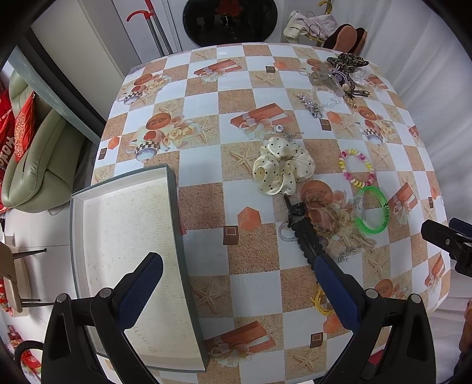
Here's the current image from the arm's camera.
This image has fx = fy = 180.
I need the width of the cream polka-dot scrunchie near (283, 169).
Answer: approximately 0.073m
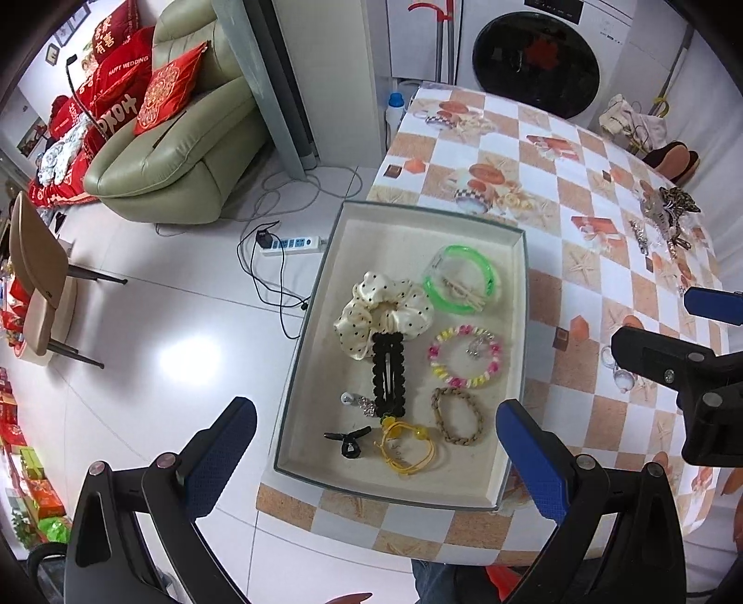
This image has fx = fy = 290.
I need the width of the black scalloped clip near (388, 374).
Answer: approximately 0.027m
